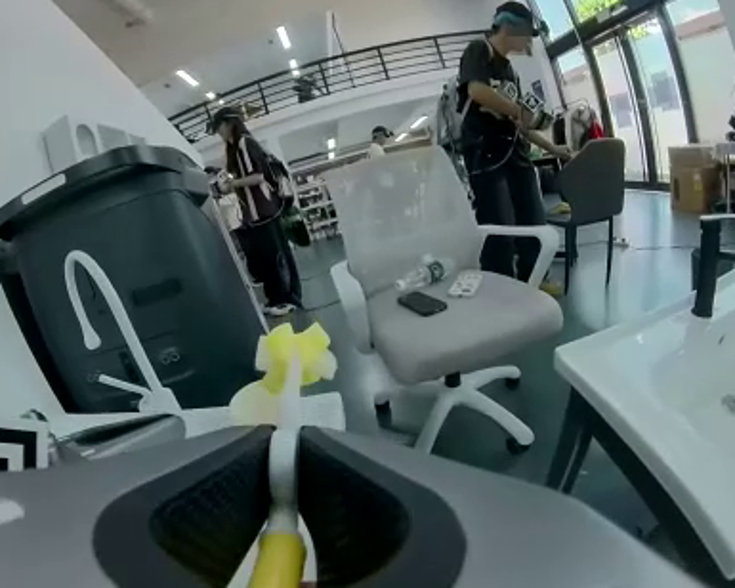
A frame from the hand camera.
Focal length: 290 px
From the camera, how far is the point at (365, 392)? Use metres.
about 1.21 meters
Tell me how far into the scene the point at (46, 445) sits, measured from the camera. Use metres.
about 0.08 meters
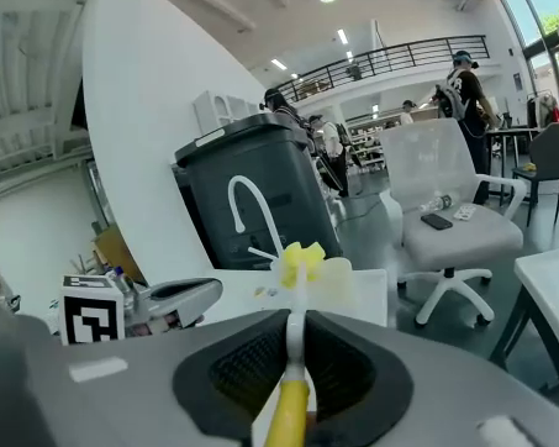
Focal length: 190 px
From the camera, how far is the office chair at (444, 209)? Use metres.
about 0.66 meters
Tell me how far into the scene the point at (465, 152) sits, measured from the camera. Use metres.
about 0.61 meters
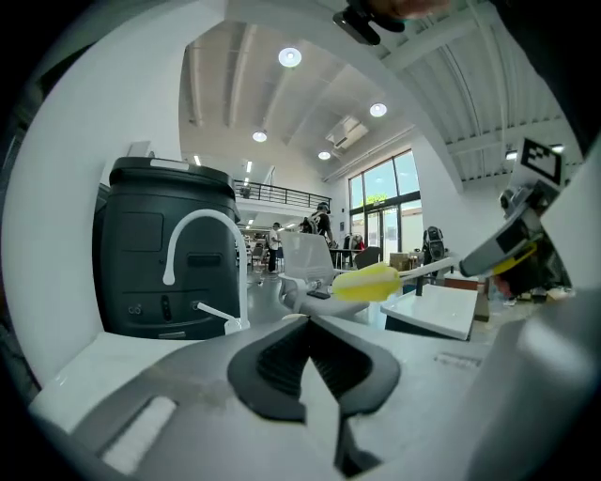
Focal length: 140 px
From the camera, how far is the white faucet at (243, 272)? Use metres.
about 0.27 meters
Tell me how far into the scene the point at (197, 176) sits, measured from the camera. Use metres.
about 0.37 meters
